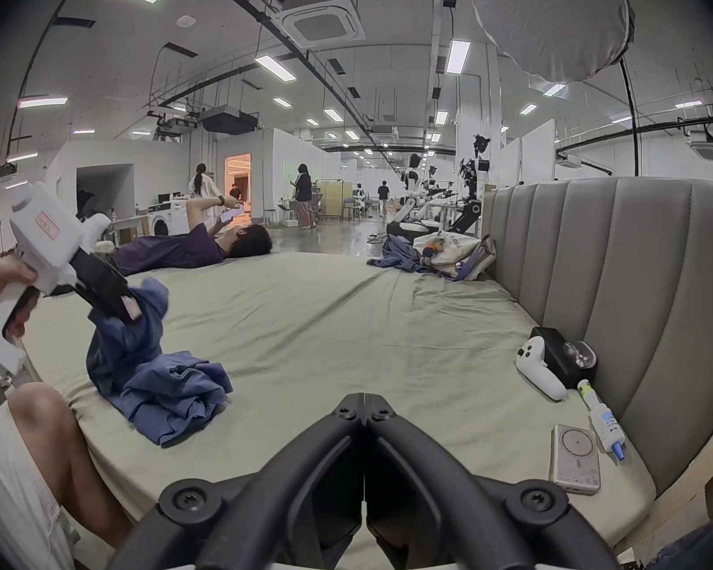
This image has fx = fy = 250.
Has the spot at x=508, y=119 got more than 3000 mm of space between it and the camera?
yes
Looking at this photo, what's the depth of the spot at x=302, y=357? No need to be exact.
409 mm
Compare the spot at x=330, y=107 with the spot at x=197, y=348: which one is closer to the camera?
the spot at x=197, y=348
Would you say the spot at x=454, y=291 is behind the spot at x=196, y=316, depth-wise, from the camera's view?
yes
What's the depth of the spot at x=465, y=155 in this frame? No need to be exact.
5160 mm
